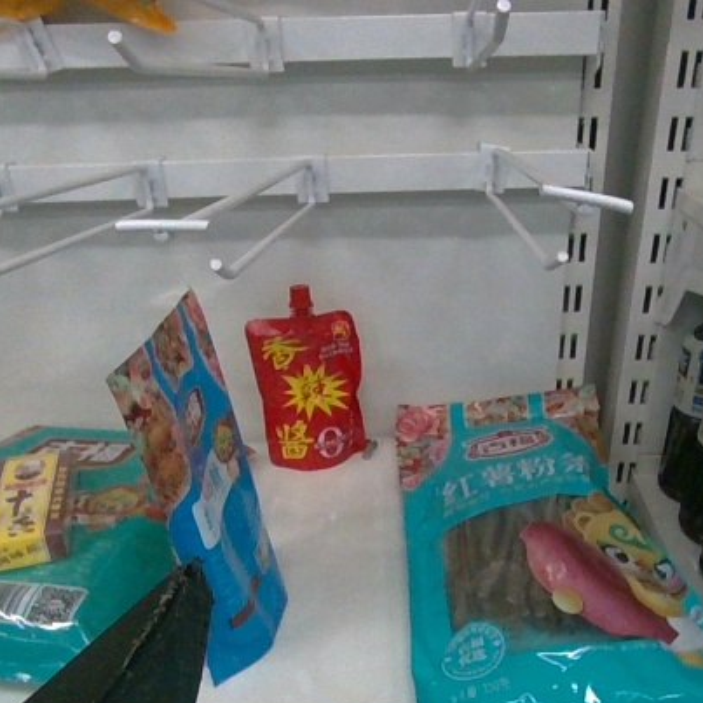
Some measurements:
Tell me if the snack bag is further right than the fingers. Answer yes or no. yes
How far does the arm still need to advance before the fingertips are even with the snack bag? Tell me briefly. It's 28.0 cm.
